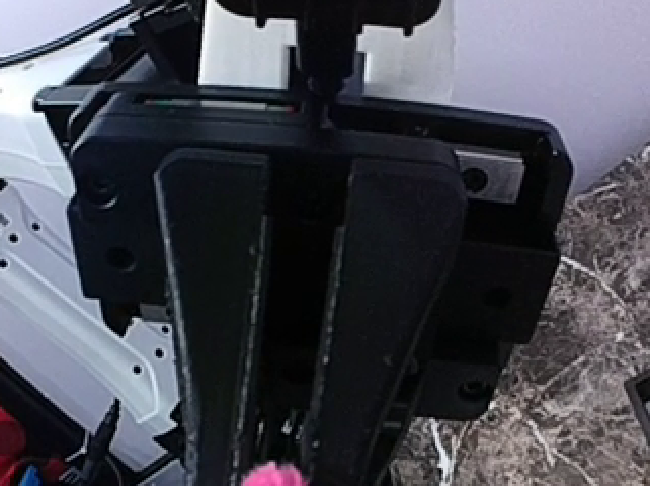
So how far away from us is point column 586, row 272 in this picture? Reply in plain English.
The distance between the lens and point column 586, row 272 is 52.3 cm.
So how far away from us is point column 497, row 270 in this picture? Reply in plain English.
The distance between the lens and point column 497, row 270 is 13.9 cm.
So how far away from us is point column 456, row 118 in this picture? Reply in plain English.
The distance between the lens and point column 456, row 118 is 13.4 cm.
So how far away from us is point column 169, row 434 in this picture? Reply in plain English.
The distance between the lens and point column 169, row 434 is 43.1 cm.
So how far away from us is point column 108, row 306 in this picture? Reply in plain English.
The distance between the lens and point column 108, row 306 is 16.2 cm.
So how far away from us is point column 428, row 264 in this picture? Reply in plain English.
The distance between the lens and point column 428, row 264 is 10.7 cm.
